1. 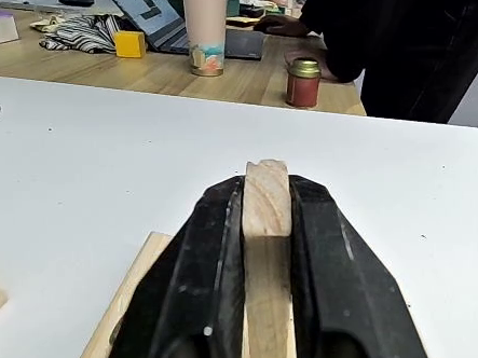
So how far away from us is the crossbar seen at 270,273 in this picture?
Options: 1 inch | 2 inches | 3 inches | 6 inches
3 inches

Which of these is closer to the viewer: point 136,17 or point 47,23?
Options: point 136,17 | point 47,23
point 136,17

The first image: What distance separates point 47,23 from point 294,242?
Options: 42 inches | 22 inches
42 inches

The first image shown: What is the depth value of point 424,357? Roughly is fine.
2 inches

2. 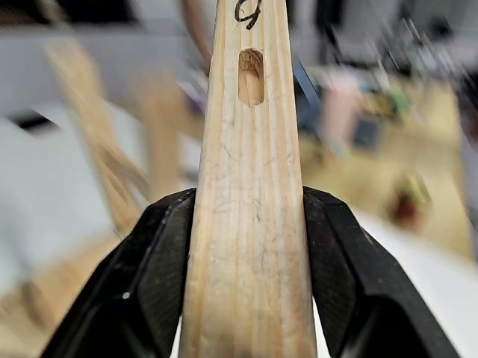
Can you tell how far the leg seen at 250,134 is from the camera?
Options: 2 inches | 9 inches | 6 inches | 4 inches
4 inches

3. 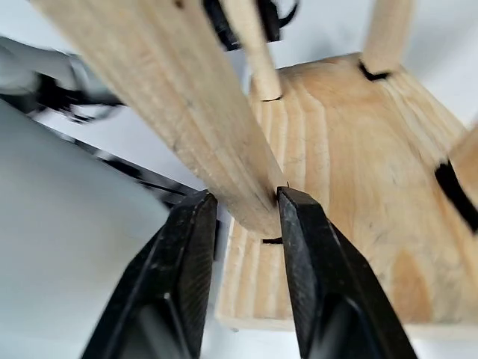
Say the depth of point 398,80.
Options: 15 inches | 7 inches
7 inches

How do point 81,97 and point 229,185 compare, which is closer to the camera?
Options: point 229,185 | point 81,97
point 229,185

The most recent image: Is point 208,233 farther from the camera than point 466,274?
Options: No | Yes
No

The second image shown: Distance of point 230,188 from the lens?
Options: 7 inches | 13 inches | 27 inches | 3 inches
3 inches

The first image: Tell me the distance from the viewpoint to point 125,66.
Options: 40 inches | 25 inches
25 inches

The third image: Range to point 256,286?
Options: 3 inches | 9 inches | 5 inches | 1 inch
5 inches

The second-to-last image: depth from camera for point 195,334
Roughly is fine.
3 inches

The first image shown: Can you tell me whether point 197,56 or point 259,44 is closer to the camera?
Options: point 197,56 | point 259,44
point 197,56

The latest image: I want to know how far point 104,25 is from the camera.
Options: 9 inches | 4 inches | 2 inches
2 inches

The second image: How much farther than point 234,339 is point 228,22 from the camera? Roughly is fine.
2 inches

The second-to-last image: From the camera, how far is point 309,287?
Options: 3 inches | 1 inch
3 inches

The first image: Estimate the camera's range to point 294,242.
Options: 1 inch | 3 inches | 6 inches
3 inches

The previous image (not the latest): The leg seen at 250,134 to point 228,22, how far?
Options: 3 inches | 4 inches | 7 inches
3 inches

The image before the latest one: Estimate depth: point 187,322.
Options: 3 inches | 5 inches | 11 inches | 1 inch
3 inches

